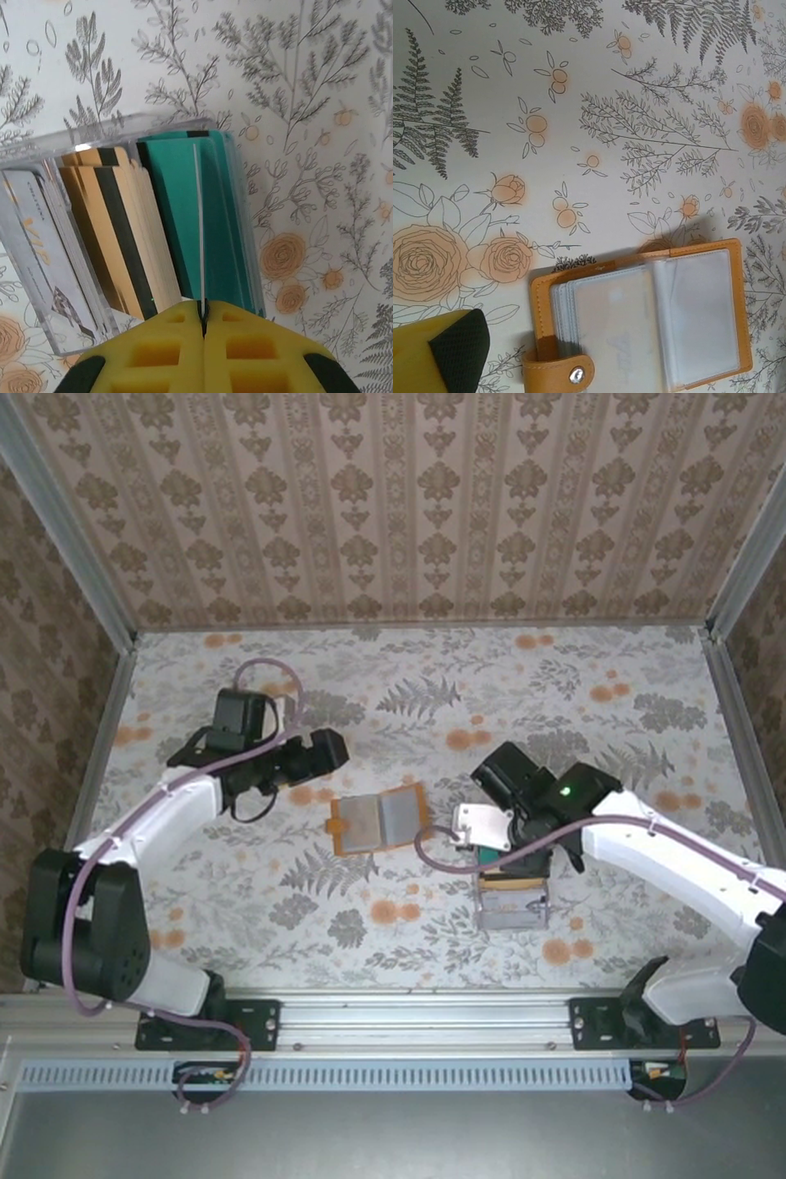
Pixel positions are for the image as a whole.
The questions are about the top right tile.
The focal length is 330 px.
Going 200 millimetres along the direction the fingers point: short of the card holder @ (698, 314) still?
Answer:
nope
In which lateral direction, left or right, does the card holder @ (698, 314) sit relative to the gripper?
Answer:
right
